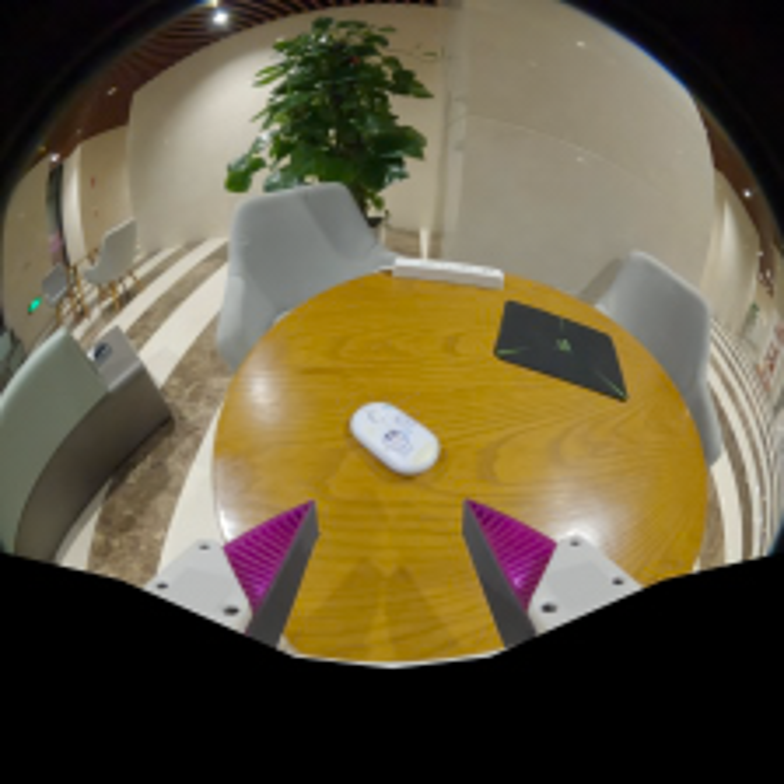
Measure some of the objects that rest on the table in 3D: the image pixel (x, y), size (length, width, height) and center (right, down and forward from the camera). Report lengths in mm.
- white computer mouse: [400, 442], [100, 52, 28], [1, 52, 323] mm

